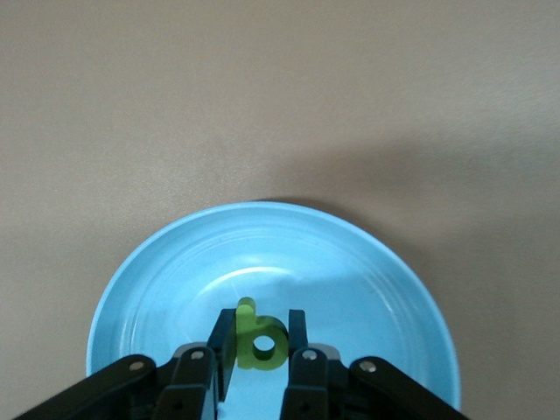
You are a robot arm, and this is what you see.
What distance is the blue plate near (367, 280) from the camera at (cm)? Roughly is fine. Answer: Roughly 19 centimeters from the viewpoint.
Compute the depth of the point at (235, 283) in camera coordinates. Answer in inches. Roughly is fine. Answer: About 8 inches from the camera.
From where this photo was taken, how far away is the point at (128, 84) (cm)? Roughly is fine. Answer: Depth: 20 centimeters.
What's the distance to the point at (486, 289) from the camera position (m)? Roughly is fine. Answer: The point at (486, 289) sits about 0.19 meters away.
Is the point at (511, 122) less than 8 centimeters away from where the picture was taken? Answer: nope
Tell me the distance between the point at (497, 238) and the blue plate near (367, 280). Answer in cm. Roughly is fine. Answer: Straight line: 7 centimeters.
